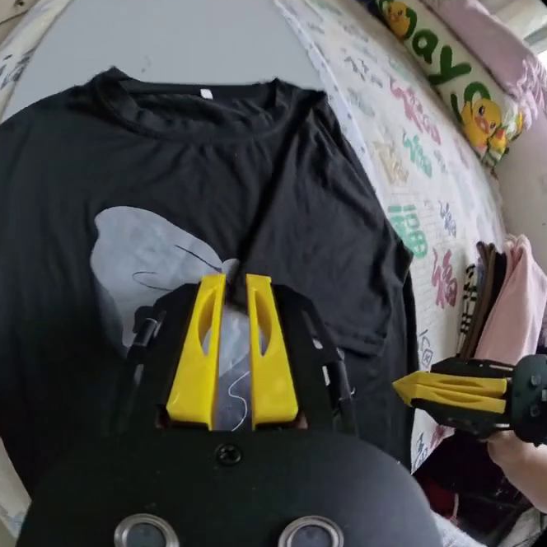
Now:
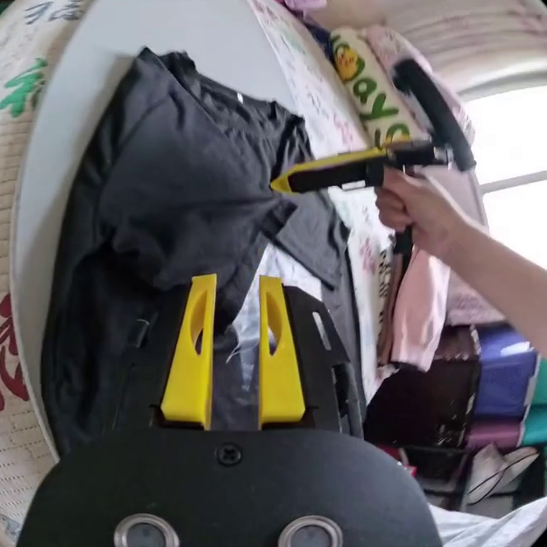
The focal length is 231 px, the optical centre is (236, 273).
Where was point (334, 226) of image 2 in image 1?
[383, 255]
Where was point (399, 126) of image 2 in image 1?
[476, 86]
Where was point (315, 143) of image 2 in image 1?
[360, 123]
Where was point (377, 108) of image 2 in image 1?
[446, 66]
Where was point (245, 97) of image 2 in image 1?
[219, 89]
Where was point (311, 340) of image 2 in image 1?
on the gripper
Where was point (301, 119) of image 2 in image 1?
[323, 95]
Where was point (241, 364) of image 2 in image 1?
hidden
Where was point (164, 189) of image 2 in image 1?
[77, 274]
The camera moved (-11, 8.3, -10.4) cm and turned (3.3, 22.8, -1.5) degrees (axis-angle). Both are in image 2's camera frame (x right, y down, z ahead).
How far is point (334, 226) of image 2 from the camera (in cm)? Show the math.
Same point in image 1: (383, 255)
Lens distortion: too large to triangulate
Depth ≈ 39.3 cm
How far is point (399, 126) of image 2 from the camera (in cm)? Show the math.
Same point in image 1: (476, 86)
Lens distortion: too large to triangulate
Depth ≈ 78.6 cm
